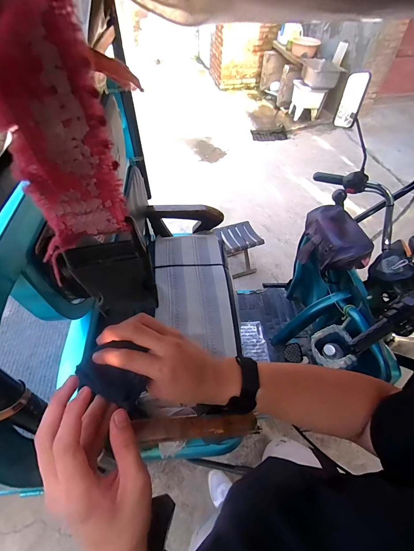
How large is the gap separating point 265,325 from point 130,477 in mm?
1144

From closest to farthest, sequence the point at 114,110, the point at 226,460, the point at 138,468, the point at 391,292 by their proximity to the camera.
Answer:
the point at 138,468 < the point at 114,110 < the point at 391,292 < the point at 226,460

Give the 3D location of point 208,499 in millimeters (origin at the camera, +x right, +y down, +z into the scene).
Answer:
(8, 950, 1123)

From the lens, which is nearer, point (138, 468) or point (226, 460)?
point (138, 468)

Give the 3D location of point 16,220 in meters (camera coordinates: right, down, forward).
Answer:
(-0.213, -0.062, 0.298)

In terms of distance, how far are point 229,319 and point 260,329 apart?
438mm

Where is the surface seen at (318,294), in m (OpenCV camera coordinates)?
(0.543, 0.093, 1.288)

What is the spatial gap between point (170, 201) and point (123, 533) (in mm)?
2413

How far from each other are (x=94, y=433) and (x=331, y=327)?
0.861 meters

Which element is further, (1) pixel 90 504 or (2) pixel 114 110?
(2) pixel 114 110

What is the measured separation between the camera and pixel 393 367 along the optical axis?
0.712 m

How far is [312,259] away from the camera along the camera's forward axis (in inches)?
48.96

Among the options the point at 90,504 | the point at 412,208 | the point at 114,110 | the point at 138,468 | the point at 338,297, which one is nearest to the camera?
the point at 90,504

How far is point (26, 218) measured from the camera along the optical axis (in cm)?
31.4

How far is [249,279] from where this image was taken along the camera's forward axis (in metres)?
1.818

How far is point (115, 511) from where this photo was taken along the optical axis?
0.210 metres

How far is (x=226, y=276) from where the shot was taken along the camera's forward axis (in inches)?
41.14

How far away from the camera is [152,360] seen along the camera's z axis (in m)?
0.278

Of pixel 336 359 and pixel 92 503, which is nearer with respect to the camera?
pixel 92 503

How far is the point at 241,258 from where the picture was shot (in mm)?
1880

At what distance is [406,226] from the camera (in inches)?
44.99

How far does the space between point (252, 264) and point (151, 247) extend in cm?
90.4

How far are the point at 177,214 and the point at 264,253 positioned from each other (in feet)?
3.828
